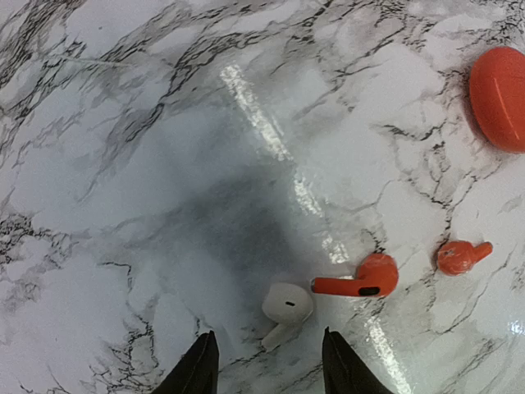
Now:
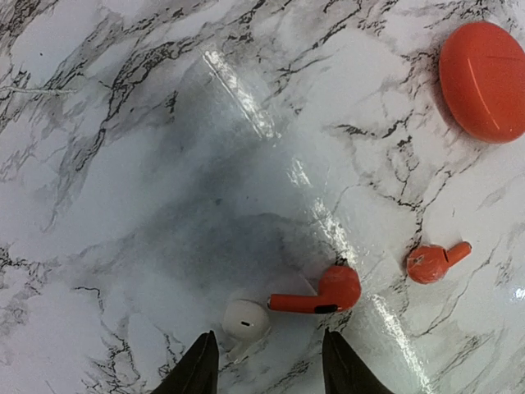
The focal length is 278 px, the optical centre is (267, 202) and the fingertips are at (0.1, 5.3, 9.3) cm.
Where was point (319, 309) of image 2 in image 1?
[362, 293]
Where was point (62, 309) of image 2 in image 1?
[83, 286]
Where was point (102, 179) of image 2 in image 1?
[153, 151]
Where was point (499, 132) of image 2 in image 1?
[519, 143]
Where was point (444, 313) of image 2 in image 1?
[465, 312]
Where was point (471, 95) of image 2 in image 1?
[497, 109]
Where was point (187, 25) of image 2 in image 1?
[254, 21]
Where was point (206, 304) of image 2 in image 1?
[246, 286]
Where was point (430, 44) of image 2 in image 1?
[461, 64]
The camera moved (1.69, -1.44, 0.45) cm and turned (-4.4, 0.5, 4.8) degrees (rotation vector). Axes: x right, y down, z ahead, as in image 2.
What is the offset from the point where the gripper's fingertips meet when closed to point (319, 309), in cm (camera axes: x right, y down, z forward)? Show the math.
Same point in image 1: (362, 293)
Lens distortion: noticeable, but triangulation still works here
Corrected for the turn = (362, 293) rotated by (4.4, -0.5, -4.8) degrees = (364, 262)
Disparity in y = 262 − 309 = -47 px
Pixels from centre = 262 − 202 = 60 px
Depth = (focal length × move down − pixels from centre × move ahead) ÷ disparity = (278 × (-1.44) − 60 × 0.45) ÷ (-47) = (-400.32 − 27) ÷ (-47) = -427.32 ÷ (-47) = 9.1 cm
Right of the camera ≈ 1.8 cm
Down from the camera ≈ 3.7 cm
From the fingertips = (right, down, depth) − fingertips = (1.8, 3.7, 9.1) − (0.1, 5.3, 9.3) = (1.7, -1.6, -0.2) cm
Between the fingers? maybe
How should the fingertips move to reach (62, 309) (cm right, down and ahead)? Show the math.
Same point in image 1: (83, 286)
Lens distortion: too large to triangulate
Estimated depth ≈ 10.2 cm
Right of the camera ≈ -9.9 cm
Down from the camera ≈ 5.2 cm
From the fingertips = (right, down, depth) − fingertips = (-9.9, 5.2, 10.2) − (0.1, 5.3, 9.3) = (-10.0, -0.1, 0.9) cm
Between the fingers? no
